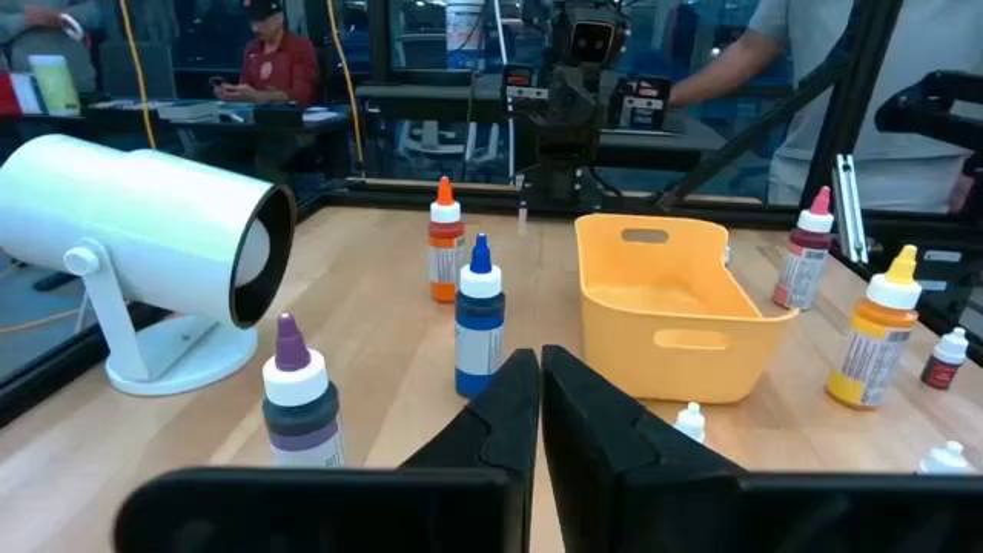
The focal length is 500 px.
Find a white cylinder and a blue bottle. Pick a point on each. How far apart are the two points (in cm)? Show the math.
White cylinder: pixel (165, 208), depth ~ 30.9 cm
Blue bottle: pixel (479, 292), depth ~ 32.4 cm
Gap across the image ~ 20.4 cm
Depth gap = 32.4 - 30.9 = 1.5 cm
Distance = sqrt(gap across the image**2 + depth gap**2) = sqrt(20.4**2 + 1.5**2) = 20.5 cm
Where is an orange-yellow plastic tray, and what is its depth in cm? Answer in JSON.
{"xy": [681, 338], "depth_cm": 34.1}
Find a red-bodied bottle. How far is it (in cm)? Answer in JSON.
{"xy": [810, 240], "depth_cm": 46.6}
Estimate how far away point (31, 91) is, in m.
1.668
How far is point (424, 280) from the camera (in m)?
0.536
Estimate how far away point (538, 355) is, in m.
0.404
